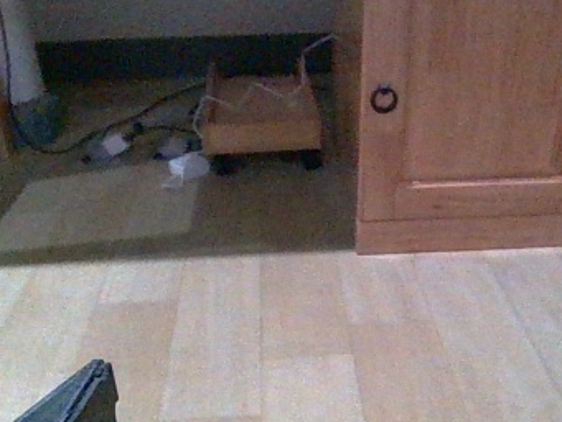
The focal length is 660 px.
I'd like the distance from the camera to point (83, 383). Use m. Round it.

Estimated at 0.09 m.

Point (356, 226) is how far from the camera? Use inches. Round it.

About 44 in from the camera.

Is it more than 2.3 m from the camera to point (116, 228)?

no

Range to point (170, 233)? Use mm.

About 1203 mm.

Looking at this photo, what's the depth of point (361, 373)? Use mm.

It's about 863 mm away.

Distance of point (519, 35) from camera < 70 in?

yes

